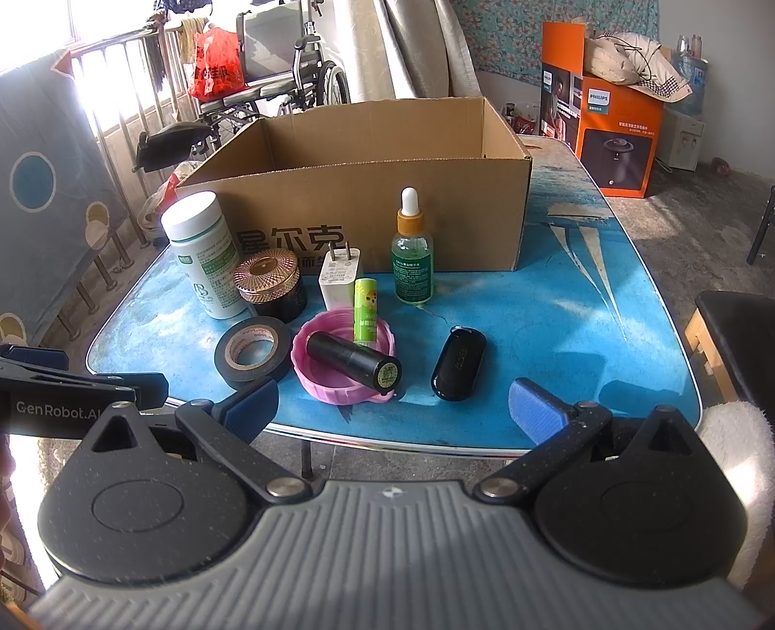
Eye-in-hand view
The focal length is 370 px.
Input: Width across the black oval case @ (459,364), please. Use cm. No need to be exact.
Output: 3 centimetres.
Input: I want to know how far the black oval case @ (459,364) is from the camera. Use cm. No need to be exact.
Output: 24 centimetres.
